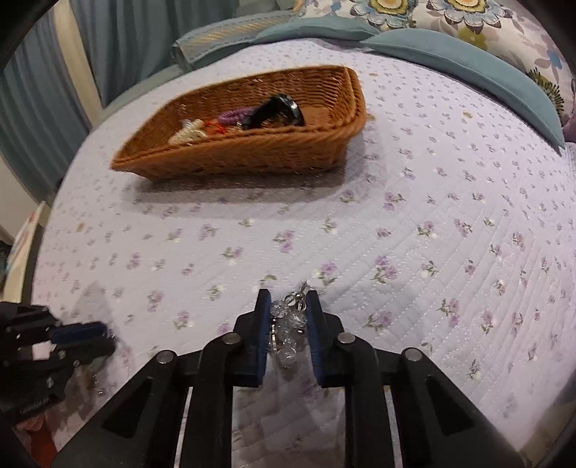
From where the picture was taken, the surface at column 139, row 232 is about 0.193 m away.
From where the picture was taken, the surface at column 162, row 91 is about 0.610 m away.
From where the picture was taken, the surface at column 165, row 216 is about 0.201 m away.
From where the picture was taken, the surface at column 265, row 138 is about 0.138 m away.
From where the picture was taken, the surface at column 336, row 292 is about 0.128 m away.
From where the picture was taken, the surface at column 337, row 266 is about 0.139 m away.
Looking through the camera, the surface at column 181, row 92 is about 0.496 m away.
The straight-line distance between the surface at column 162, row 91 and the surface at column 265, row 138 is 0.835 m.
